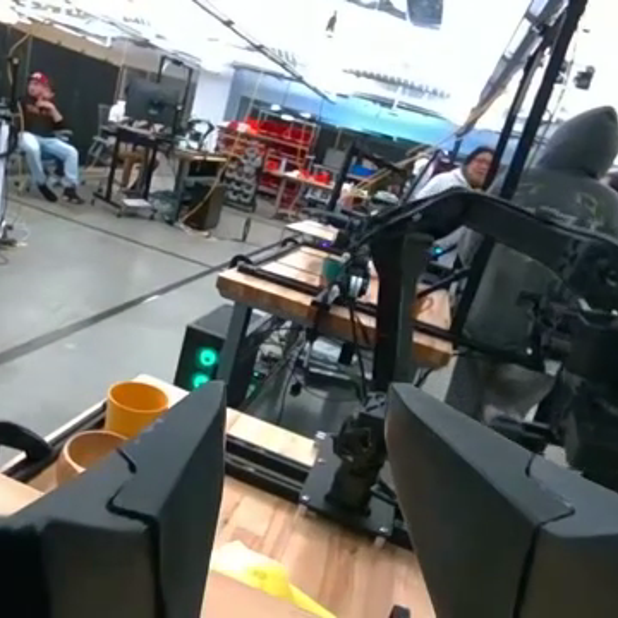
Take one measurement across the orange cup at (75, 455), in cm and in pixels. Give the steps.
Actual size ≈ 7.5 cm
Edge pixels: (55, 469), (109, 433)
Size in pixels = √((109 - 55)² + (469 - 433)²) = 65 px
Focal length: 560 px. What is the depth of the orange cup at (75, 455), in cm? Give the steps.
Depth = focal length · actual size / size in pixels = 560 · 7.5 / 65 = 64.6 cm
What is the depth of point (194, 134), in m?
5.666
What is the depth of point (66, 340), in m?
3.108
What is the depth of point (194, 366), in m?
2.438
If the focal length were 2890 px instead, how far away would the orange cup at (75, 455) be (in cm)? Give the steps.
Depth = focal length · actual size / size in pixels = 2890 · 7.5 / 65 = 333.5 cm
